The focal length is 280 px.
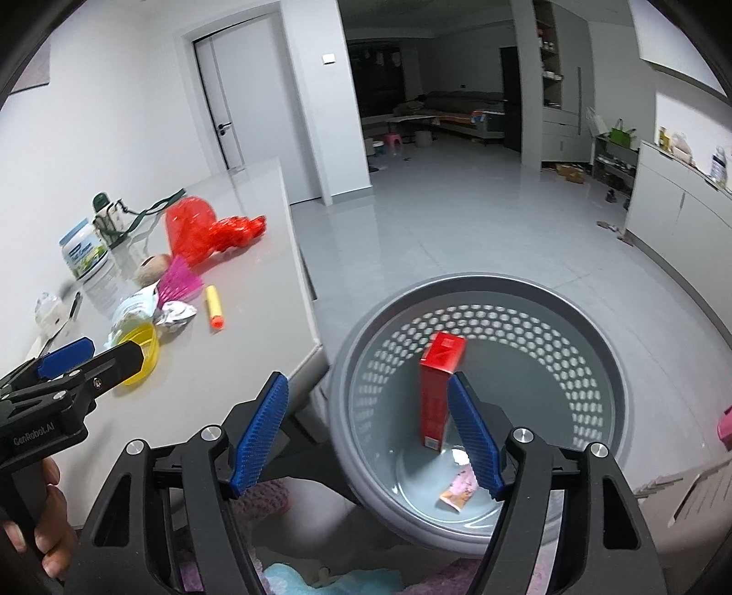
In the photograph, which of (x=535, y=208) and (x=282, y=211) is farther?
(x=535, y=208)

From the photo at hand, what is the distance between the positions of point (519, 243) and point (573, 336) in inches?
61.82

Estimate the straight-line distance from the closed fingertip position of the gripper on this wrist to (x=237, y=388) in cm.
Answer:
12.5

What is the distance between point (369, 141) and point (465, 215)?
6.383 ft

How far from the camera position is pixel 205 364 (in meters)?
0.219

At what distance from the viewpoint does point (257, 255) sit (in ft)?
1.122

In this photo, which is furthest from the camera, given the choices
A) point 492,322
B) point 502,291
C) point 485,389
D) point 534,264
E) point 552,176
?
point 552,176

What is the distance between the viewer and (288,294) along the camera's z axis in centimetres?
27.0

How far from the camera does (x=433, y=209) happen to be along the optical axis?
1.988 m

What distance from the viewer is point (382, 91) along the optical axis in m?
5.125

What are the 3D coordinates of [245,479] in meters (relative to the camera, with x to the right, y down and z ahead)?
(-0.034, 0.046, 0.062)

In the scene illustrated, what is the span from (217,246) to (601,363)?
468mm

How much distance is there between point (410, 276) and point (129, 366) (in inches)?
55.15

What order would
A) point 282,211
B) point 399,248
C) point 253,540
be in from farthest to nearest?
1. point 399,248
2. point 253,540
3. point 282,211

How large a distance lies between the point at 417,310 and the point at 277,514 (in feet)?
2.752

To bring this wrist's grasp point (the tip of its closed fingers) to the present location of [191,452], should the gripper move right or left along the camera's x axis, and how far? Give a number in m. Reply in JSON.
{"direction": "left", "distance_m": 0.050}

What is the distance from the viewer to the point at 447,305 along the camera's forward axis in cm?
29.9

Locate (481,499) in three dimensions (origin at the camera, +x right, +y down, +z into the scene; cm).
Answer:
(16.5, 26.8, 31.5)

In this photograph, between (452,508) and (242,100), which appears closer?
(452,508)

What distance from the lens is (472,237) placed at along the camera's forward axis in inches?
64.54

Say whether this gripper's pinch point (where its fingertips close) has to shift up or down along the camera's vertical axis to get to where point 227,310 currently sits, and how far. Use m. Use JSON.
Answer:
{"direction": "up", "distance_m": 0.039}

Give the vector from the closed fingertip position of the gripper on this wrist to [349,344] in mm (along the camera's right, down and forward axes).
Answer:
(-16, -9, 108)

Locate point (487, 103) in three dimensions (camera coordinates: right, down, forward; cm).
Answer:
(197.7, -343.5, 334.3)

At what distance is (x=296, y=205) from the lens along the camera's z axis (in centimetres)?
247.5

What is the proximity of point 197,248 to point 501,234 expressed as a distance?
176.3 centimetres

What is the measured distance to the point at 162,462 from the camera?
0.057 metres

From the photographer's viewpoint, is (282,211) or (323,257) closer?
(282,211)
